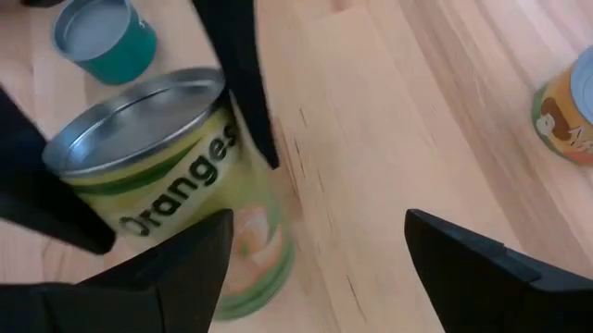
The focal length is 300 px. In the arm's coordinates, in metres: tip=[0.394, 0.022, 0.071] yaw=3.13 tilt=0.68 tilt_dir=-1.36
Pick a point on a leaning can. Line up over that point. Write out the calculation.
Leaning can: pixel (176, 194)
Where the gripper would land: (333, 238)
Error right in the picture ≈ -0.045 m
Error up in the picture ≈ 0.006 m
Picture right, in the arm's axes = (cos(yaw), sin(yaw)) = (cos(3.13), sin(3.13)) = (-1.000, 0.012)
Picture up, in the arm's axes = (-sin(yaw), cos(yaw)) = (-0.012, -1.000)
Move = error right * picture right + error up * picture up = -0.045 * (-1.000, 0.012) + 0.006 * (-0.012, -1.000) = (0.045, -0.007) m
Target = tip + move = (0.394, 0.022) + (0.045, -0.007) = (0.439, 0.015) m
Distance to move = sqrt(0.045^2 + (-0.007)^2) = 0.046 m
Lined up to begin with (within 0.02 m)? 0.046 >= 0.02, so no
